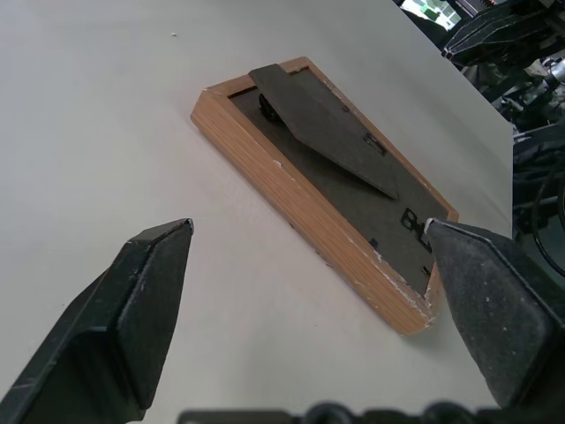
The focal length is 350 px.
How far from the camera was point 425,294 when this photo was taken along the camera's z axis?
194 millimetres

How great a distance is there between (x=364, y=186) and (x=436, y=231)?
0.119 metres

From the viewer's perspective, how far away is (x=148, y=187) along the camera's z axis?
0.501 feet

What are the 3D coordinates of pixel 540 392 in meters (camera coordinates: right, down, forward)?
(0.046, 0.032, 0.062)

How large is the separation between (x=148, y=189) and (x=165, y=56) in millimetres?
93

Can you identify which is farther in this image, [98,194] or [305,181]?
[305,181]

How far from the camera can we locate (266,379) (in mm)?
136

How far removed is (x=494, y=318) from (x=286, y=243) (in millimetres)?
117

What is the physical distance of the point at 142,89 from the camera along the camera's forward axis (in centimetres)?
17.9

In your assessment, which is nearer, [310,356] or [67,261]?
[67,261]

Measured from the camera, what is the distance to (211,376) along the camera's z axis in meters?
0.125

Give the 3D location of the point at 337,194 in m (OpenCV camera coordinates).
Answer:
(0.031, -0.011, 0.197)

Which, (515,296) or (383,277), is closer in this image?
(515,296)

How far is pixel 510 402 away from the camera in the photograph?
0.067m

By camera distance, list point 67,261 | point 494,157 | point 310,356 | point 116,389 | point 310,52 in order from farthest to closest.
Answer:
point 494,157
point 310,52
point 310,356
point 67,261
point 116,389

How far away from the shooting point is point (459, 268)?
86 mm

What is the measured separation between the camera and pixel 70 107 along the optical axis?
0.496 ft

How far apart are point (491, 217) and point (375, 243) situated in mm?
202

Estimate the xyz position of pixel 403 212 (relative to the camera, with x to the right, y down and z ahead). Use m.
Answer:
(0.079, -0.001, 0.227)

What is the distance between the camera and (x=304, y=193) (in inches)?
7.14

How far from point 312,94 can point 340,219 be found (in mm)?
106

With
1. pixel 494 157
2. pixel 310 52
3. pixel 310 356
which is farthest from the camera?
pixel 494 157

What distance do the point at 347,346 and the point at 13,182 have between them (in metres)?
0.154
